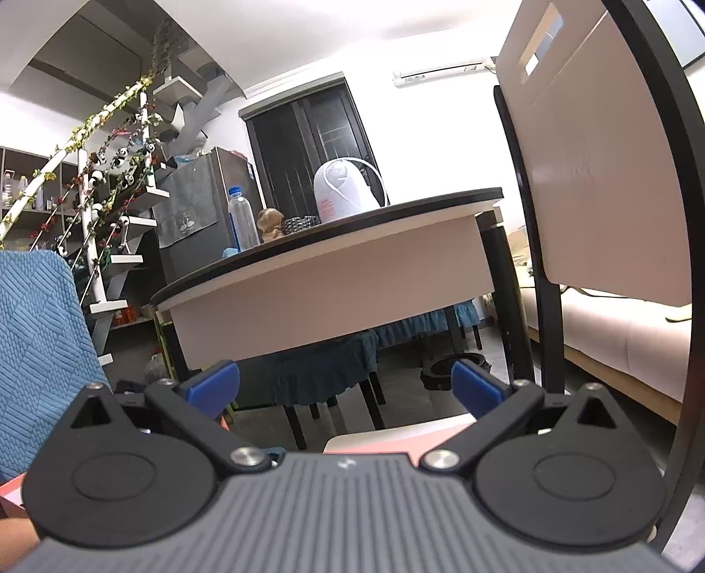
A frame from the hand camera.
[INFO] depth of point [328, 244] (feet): 1.7
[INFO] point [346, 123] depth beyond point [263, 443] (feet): 3.1
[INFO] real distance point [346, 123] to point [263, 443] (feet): 7.7
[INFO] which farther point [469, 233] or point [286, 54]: point [286, 54]
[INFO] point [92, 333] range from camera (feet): 4.4
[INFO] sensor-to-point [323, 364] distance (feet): 4.1
